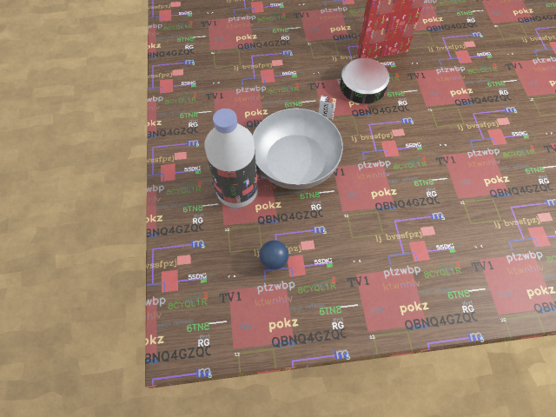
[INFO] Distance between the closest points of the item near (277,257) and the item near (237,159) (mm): 82
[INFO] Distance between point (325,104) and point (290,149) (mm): 95
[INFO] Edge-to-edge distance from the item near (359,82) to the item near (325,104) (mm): 51
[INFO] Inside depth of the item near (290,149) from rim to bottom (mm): 41
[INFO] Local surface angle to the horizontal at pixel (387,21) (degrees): 90
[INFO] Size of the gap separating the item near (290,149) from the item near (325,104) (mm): 18
